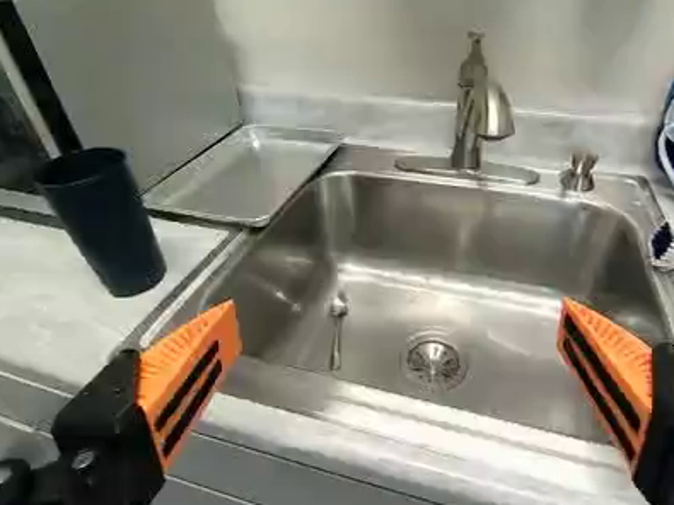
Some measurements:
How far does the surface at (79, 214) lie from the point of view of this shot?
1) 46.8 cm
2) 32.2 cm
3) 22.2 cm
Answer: 1
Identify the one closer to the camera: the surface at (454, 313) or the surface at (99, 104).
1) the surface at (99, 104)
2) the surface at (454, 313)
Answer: 1
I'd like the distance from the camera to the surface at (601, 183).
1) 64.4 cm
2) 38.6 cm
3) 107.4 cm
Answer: 1
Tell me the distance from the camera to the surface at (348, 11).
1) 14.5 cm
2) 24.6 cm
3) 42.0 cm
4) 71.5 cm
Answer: 4
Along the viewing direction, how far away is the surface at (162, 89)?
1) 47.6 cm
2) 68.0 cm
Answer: 2
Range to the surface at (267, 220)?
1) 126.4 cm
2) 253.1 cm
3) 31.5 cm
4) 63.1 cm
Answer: 4
